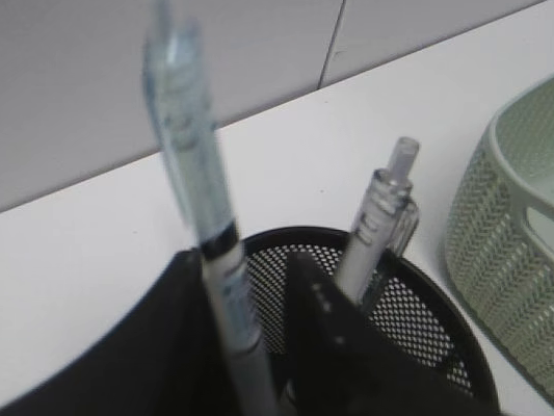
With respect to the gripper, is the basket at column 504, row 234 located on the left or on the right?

Right.

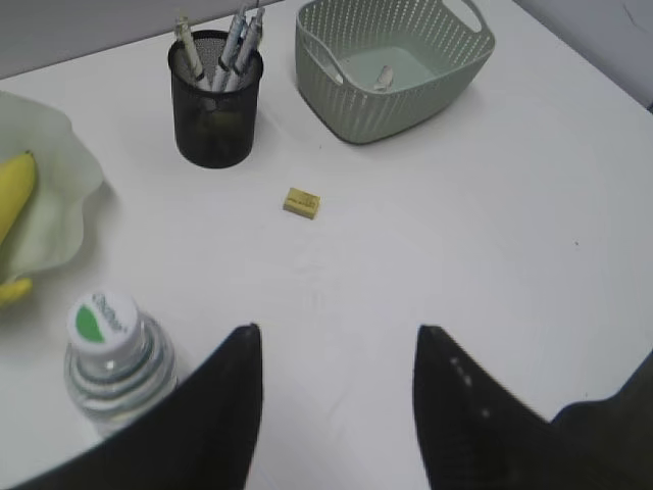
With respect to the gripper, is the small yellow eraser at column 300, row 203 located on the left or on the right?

Left.

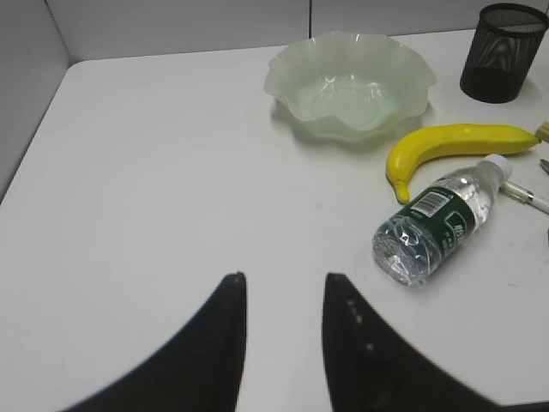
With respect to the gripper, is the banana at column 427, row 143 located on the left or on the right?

Right.

